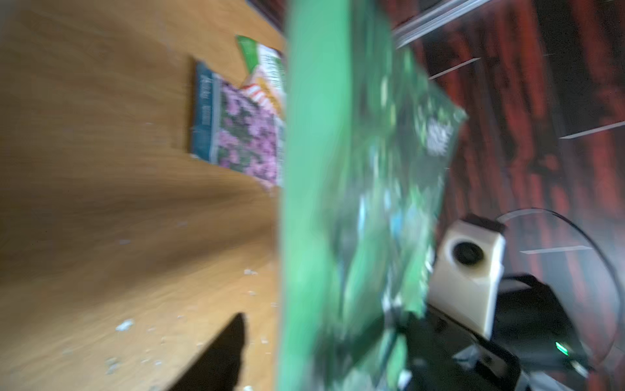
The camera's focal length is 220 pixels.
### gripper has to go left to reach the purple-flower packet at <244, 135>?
yes

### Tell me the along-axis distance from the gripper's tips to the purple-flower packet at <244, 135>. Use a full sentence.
Depth-wise, along the approach, the purple-flower packet at <244, 135> lies in front of the fingers by 23.2 centimetres.

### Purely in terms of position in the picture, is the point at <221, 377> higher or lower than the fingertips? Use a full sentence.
The point at <221, 377> is lower in the picture.

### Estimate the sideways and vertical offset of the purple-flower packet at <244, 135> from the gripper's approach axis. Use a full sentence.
The alignment correction needed for the purple-flower packet at <244, 135> in the gripper frame is 10.1 centimetres to the left and 2.6 centimetres up.

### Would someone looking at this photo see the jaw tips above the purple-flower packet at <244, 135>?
No.

